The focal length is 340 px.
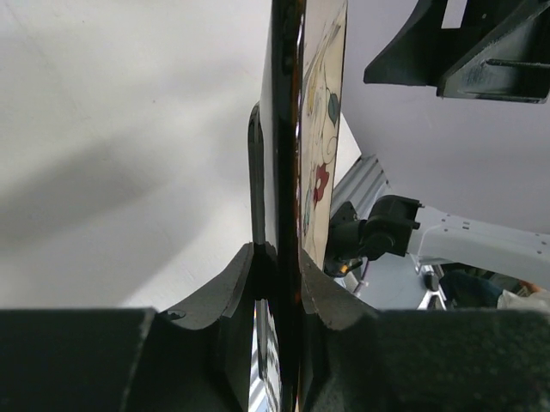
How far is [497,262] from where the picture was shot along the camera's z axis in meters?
0.44

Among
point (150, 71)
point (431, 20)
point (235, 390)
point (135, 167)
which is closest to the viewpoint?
point (235, 390)

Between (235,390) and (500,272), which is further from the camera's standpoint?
(500,272)

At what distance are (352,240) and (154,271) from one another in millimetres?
313

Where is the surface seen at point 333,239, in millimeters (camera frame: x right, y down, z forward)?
(95, 48, 566)

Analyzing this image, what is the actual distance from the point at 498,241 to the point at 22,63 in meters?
0.56

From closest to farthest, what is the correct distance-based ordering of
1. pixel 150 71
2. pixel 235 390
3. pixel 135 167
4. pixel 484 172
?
1. pixel 235 390
2. pixel 135 167
3. pixel 150 71
4. pixel 484 172

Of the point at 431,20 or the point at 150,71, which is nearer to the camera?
the point at 431,20

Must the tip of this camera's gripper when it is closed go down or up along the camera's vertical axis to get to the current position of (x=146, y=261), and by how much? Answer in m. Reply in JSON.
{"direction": "down", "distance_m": 0.034}

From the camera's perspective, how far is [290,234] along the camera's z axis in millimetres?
102

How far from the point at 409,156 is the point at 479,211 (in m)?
0.20

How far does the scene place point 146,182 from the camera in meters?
0.36

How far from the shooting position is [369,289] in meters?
0.65

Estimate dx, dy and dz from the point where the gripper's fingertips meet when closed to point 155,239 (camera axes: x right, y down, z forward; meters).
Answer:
(-0.128, 0.013, 0.208)

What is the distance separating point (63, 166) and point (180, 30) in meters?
0.25

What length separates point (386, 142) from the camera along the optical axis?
774 millimetres

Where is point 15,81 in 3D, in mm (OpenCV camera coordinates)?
(-230, -114, 294)

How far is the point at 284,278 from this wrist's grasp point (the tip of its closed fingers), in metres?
0.04

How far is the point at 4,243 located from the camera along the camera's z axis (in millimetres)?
265

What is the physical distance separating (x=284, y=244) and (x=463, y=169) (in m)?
0.74

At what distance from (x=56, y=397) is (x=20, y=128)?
13.45 inches

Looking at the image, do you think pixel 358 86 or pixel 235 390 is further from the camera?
pixel 358 86

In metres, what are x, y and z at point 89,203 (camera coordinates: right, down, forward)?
(-0.178, -0.007, 0.318)

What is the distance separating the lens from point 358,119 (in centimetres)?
77.8

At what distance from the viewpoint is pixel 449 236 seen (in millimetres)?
457

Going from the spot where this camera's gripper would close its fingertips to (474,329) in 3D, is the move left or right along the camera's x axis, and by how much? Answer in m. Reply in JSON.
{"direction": "right", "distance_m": 0.021}

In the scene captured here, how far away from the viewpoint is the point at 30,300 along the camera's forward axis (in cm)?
26.9
